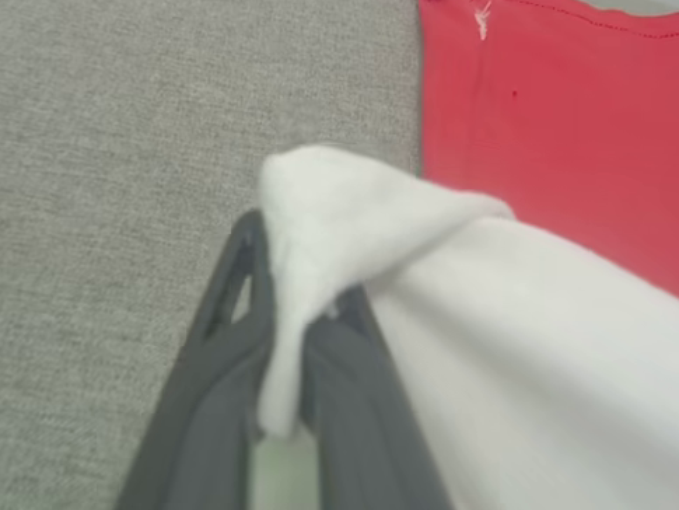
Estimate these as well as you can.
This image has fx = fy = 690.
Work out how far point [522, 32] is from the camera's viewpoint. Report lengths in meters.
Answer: 0.279 meters
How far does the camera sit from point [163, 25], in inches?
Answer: 9.2 inches
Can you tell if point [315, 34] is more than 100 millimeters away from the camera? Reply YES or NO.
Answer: YES
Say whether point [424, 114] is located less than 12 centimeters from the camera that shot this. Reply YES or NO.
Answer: NO
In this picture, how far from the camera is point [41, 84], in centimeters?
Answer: 20.1 centimeters
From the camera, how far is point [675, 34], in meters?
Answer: 0.308 meters
